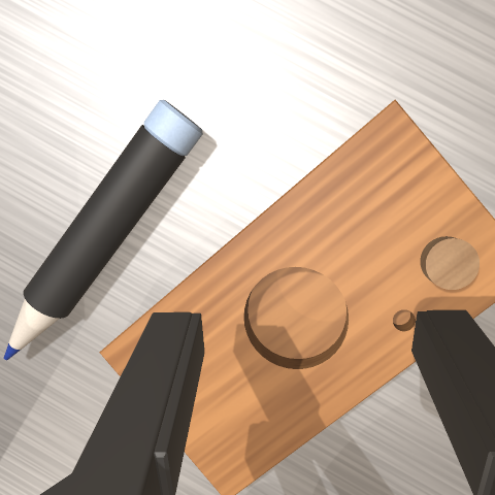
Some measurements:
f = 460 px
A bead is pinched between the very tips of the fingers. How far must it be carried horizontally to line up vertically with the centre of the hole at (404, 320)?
0.028 m
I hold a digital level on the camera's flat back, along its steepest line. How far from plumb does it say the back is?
80 degrees
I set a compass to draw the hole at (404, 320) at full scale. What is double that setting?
0.006 m
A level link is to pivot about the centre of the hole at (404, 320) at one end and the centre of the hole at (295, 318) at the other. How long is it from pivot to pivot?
0.031 m
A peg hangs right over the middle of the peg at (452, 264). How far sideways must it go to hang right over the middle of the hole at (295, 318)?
0.046 m
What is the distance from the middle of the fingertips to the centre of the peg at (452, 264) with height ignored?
0.040 m
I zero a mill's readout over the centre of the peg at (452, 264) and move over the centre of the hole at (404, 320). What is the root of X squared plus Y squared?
0.021 m
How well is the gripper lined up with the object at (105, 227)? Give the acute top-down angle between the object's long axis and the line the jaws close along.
51 degrees
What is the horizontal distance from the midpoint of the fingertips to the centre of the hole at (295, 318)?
0.007 m
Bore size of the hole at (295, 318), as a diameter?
0.031 m
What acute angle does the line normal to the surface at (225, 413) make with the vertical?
0 degrees
